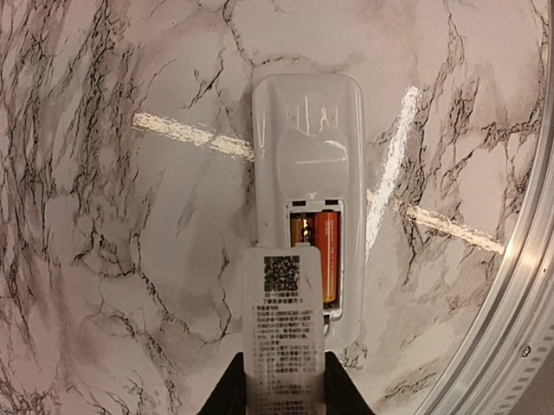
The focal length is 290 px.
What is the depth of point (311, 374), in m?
0.075
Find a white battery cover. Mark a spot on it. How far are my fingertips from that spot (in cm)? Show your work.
Where the fingertips would meet: at (285, 365), depth ≈ 9.3 cm
White battery cover: at (284, 324), depth ≈ 7.9 cm
Forward = object depth - fingertip depth = 7.9 - 9.3 = -1.4 cm
Right of the fingertips ≈ -0.1 cm
Down from the fingertips ≈ -2.1 cm
Straight-line distance = √(forward² + right² + down²) = √((-1.4)² + (-0.1)² + (-2.1)²) = 2.5 cm
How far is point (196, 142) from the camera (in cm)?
13.4
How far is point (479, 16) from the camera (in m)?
0.122
